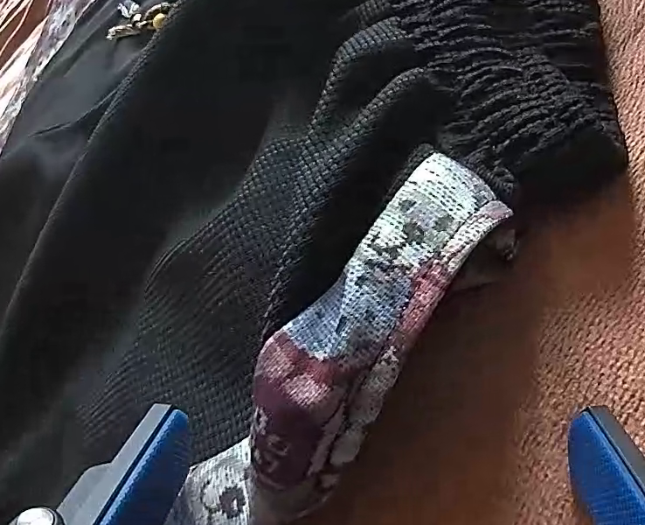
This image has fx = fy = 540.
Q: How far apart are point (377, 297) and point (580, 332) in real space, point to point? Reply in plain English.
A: About 47 mm, straight-line.
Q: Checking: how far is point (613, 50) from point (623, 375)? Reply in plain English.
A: approx 87 mm
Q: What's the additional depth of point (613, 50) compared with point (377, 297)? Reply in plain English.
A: The gap is 26 mm.
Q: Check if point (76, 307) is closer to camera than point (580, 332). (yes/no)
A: no
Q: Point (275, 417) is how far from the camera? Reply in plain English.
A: 102 mm.
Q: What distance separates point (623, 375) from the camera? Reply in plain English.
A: Roughly 102 mm from the viewpoint.
